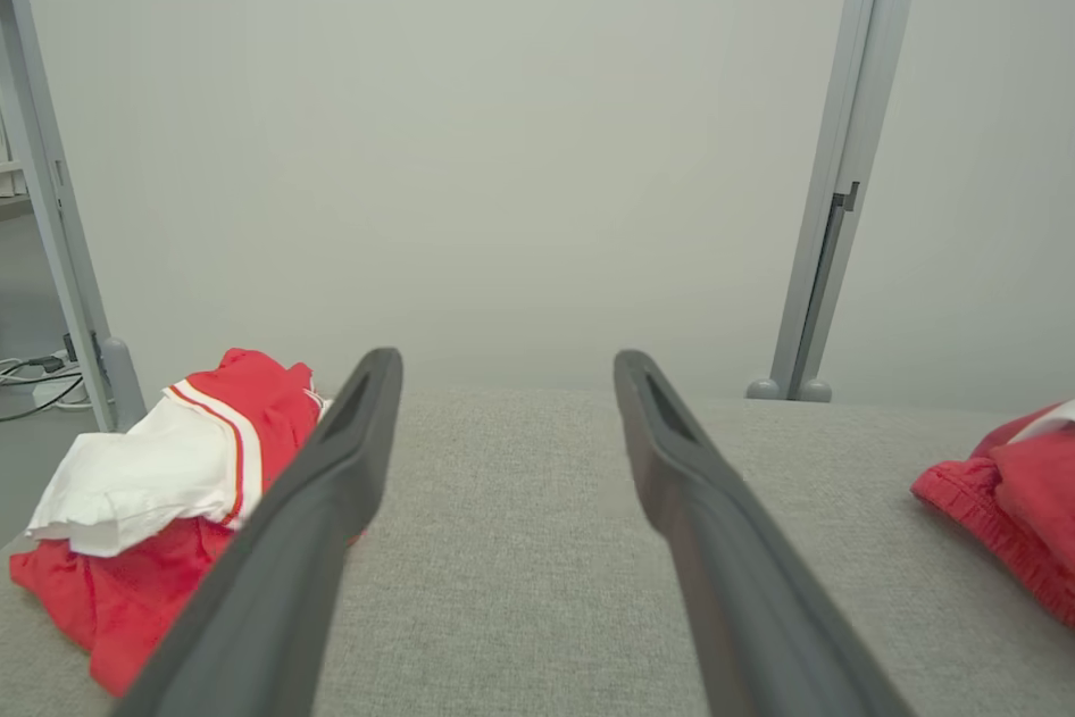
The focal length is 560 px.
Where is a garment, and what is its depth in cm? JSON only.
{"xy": [153, 493], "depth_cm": 23.8}
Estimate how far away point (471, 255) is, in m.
0.718
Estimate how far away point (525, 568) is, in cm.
27.7
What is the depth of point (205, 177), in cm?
71.8
